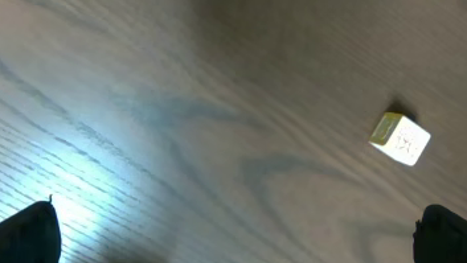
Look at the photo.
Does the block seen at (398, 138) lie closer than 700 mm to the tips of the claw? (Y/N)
Y
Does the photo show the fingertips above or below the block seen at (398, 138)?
below
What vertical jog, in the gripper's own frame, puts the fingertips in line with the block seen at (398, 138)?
down 122 mm
